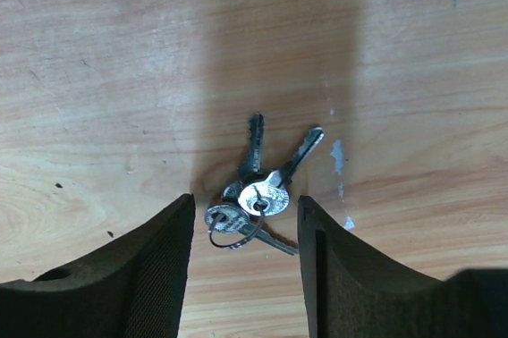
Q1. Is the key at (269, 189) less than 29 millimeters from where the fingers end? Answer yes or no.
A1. yes

